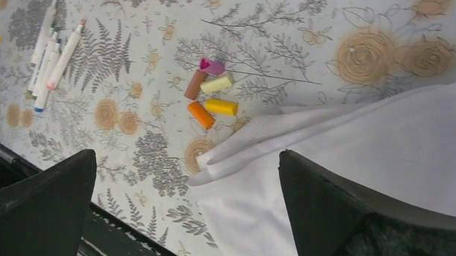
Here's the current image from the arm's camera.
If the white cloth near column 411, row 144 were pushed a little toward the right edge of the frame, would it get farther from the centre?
yes
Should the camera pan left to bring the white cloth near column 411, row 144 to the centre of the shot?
no
